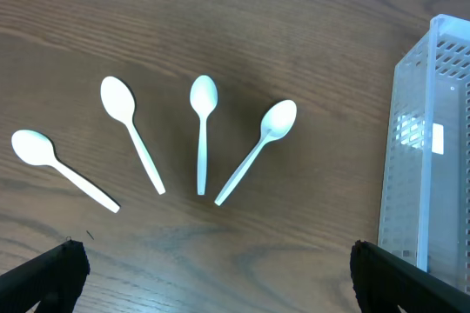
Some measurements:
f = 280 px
Which side should I shove the white basket at x=436, y=196 from, right or left, so it slides out of the frame across the closer side edge?
A) right B) left
Answer: B) left
The white basket at x=436, y=196 sits toward which compass direction, east or west, if this photo was taken with the camera level and looking south?
A) west B) east
Answer: A) west
